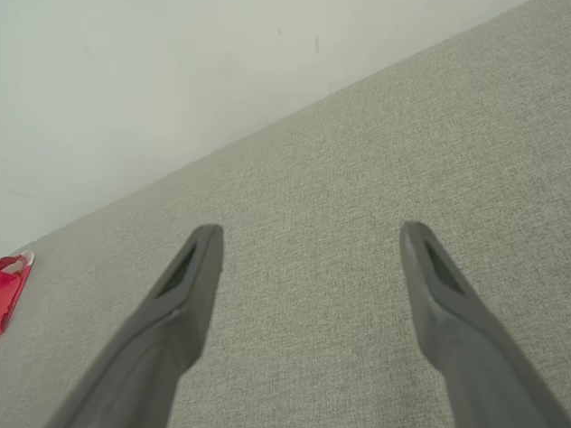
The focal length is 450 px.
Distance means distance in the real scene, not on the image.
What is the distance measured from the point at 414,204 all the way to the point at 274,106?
0.383 metres

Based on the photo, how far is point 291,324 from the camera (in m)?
0.240

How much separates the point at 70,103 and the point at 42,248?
8.08 inches

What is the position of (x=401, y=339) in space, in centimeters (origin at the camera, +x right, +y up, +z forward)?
(5.3, -5.7, 20.0)

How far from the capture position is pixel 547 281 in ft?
0.586

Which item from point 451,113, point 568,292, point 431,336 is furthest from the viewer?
point 451,113

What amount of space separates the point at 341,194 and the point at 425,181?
2.25 inches

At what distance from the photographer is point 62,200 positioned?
0.760 meters

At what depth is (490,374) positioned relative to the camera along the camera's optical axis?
2.71 inches

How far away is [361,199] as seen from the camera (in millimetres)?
273

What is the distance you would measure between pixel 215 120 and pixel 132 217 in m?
0.217

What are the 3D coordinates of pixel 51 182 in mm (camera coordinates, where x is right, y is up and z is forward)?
(-373, 51, 734)

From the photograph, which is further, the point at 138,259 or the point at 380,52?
the point at 380,52

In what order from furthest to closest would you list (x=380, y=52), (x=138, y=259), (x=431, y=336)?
(x=380, y=52), (x=138, y=259), (x=431, y=336)

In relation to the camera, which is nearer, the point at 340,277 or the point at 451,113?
the point at 340,277

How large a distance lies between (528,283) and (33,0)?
0.605m

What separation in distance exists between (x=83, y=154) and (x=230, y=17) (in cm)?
32.5

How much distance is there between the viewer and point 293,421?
20.7cm

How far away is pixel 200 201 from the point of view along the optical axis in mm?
390

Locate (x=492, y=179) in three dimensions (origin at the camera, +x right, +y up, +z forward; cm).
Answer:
(11.1, 1.8, 22.7)

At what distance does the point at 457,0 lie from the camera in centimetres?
47.0

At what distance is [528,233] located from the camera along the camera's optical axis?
19.6 centimetres

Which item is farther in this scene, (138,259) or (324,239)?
(138,259)
